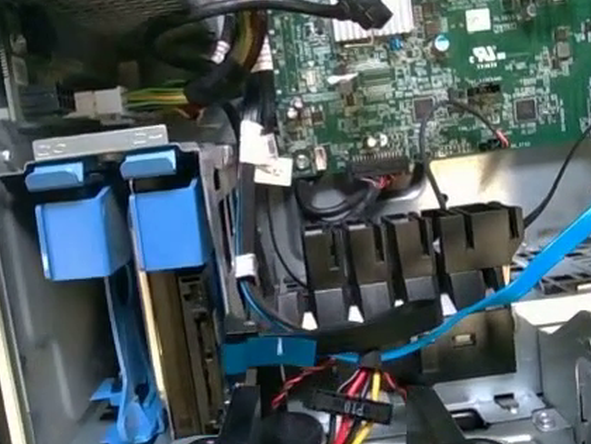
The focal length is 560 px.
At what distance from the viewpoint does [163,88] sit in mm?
245

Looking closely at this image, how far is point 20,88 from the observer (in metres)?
0.191

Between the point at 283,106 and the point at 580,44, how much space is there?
174 millimetres

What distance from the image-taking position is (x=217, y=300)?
0.643ft

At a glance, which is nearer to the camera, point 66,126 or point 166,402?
point 166,402

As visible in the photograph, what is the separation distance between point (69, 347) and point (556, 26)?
302mm

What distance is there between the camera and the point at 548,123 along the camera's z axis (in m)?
0.317

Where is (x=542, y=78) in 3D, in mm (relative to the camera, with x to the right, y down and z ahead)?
(142, -82, 313)

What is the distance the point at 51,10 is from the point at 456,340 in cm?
21.6

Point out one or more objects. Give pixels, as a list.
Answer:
- cables (348, 388)

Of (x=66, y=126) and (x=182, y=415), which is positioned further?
(x=66, y=126)

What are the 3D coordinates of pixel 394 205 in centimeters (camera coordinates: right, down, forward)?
(6.0, -1.0, 33.6)

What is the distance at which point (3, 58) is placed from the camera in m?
0.185

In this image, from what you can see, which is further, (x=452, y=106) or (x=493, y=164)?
(x=493, y=164)

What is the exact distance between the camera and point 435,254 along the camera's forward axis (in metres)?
0.255

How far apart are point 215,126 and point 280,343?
0.165 metres

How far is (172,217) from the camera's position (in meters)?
0.184

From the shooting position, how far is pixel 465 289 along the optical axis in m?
0.250
